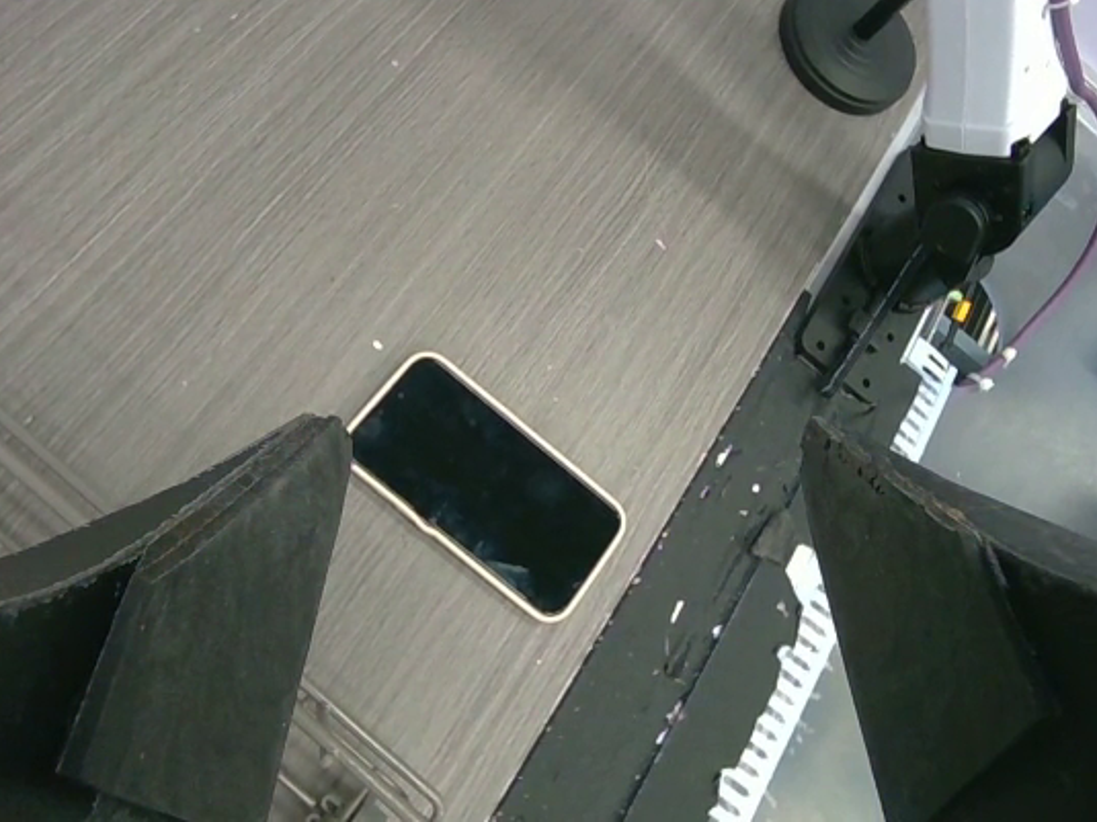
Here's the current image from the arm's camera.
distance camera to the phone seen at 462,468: 16.6 in
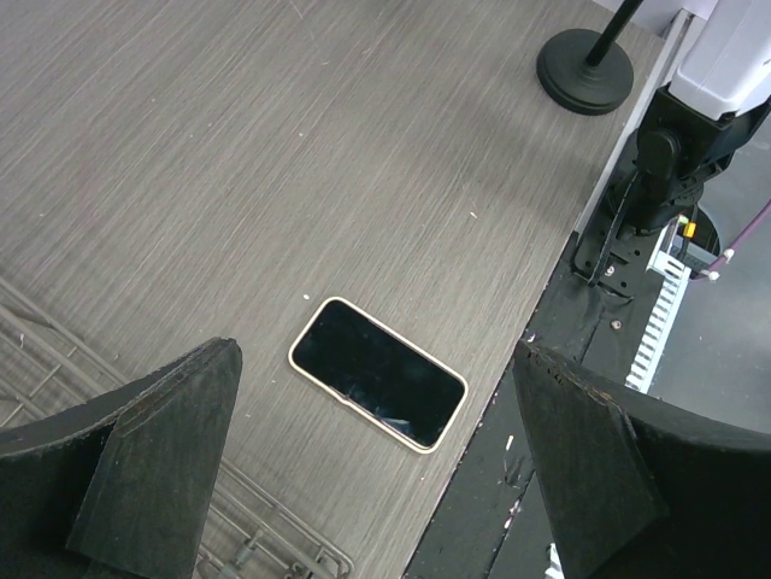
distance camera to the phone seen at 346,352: 16.2 in
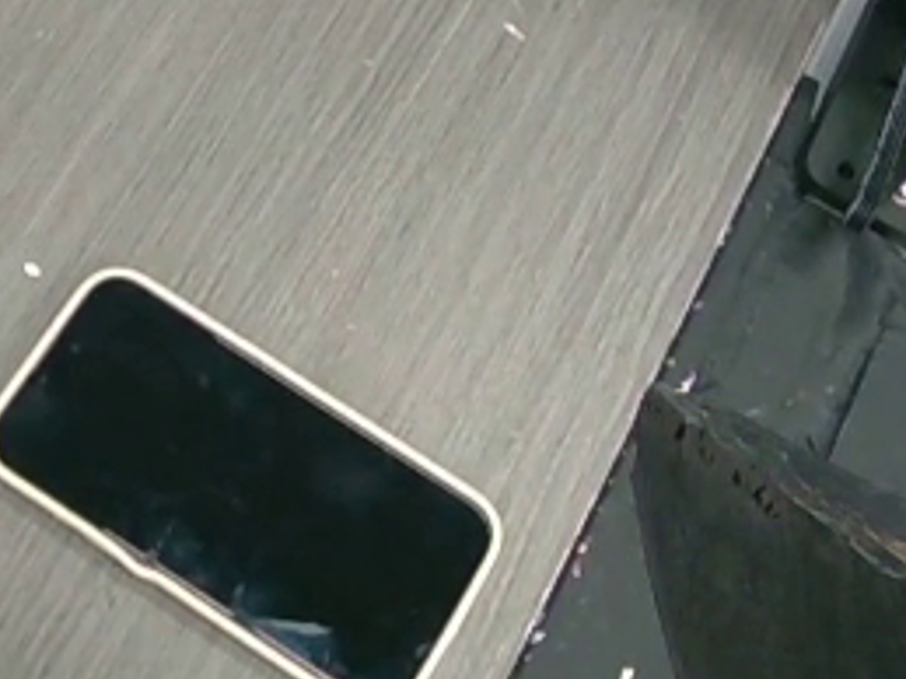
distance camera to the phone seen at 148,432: 16.2 in
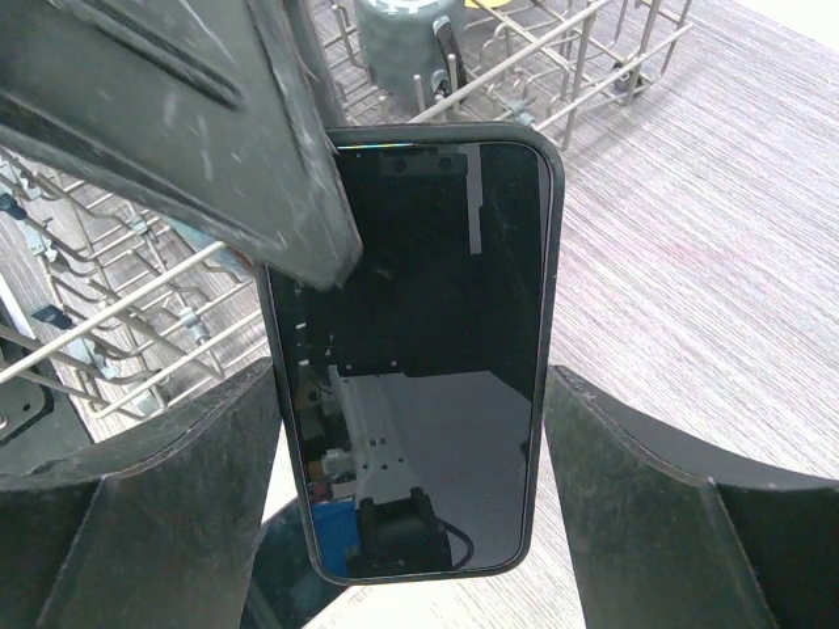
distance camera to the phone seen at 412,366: 5.6 in
